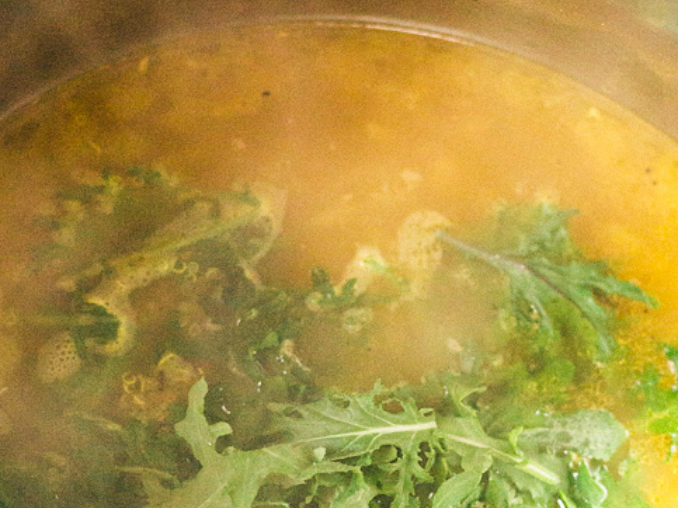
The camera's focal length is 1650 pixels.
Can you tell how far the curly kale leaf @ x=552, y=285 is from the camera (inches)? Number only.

15.2

